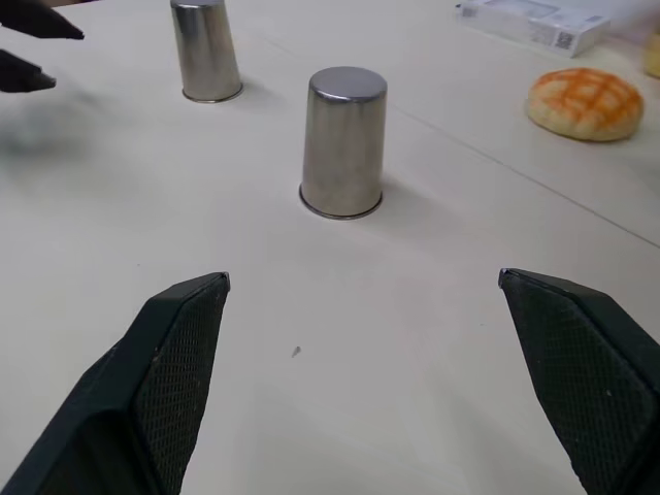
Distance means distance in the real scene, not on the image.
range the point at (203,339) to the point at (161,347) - 1.9 centimeters
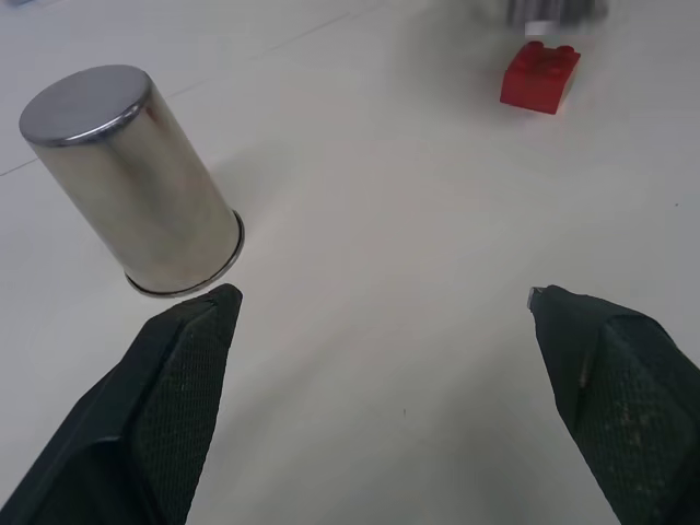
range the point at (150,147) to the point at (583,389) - 15.3 centimeters
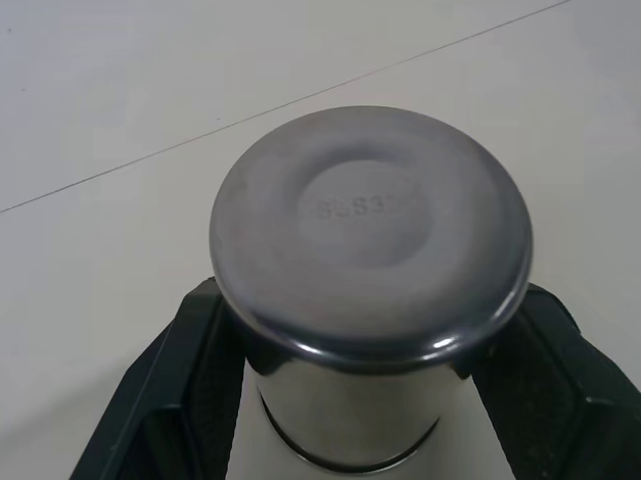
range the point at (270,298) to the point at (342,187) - 2.2 centimeters
